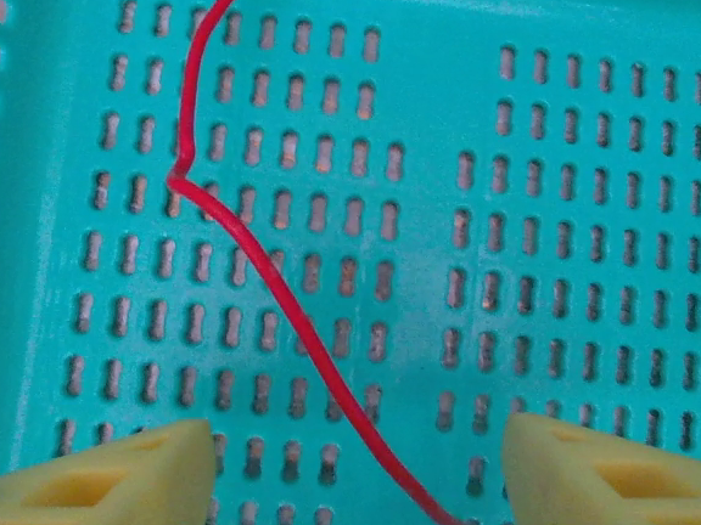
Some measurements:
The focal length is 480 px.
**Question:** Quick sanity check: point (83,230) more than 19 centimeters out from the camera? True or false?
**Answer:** false

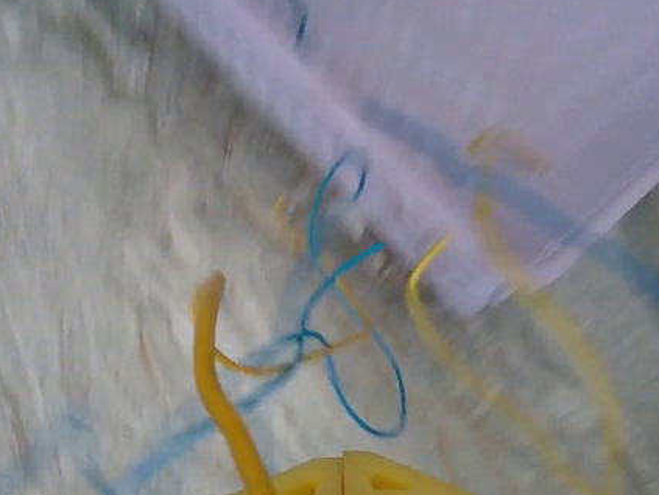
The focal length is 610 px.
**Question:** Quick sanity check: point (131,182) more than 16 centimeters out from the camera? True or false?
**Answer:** true

